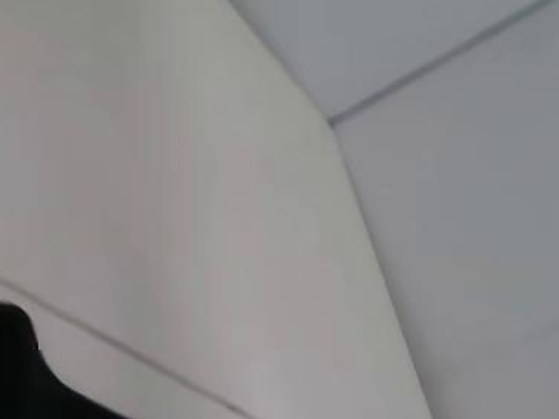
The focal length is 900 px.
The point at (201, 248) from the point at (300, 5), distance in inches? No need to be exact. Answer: 20 inches
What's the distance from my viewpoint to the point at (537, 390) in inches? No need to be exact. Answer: 38 inches
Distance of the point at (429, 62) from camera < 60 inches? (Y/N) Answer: Y
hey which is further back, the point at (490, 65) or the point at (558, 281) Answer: the point at (490, 65)
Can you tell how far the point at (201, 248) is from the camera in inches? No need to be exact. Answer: 25 inches
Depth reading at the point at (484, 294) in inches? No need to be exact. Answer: 41 inches
